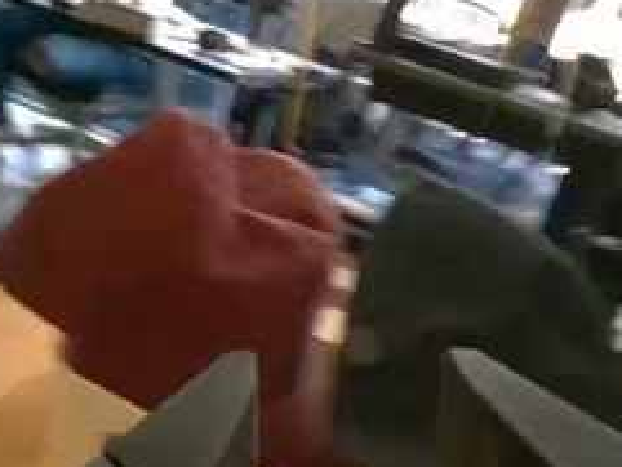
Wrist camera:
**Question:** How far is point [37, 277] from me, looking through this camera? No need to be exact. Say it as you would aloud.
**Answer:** thirty-two centimetres

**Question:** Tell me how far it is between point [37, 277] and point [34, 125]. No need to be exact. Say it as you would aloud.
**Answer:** two hundred eighty-nine centimetres

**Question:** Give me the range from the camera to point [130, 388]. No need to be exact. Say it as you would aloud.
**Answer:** thirty-four centimetres

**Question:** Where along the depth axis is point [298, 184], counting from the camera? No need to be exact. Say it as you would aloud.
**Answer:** forty-two centimetres

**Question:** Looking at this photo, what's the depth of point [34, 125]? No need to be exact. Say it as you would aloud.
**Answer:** three hundred three centimetres

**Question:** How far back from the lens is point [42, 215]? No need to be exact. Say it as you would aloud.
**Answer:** thirty-two centimetres

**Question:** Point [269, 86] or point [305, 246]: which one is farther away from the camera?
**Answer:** point [269, 86]

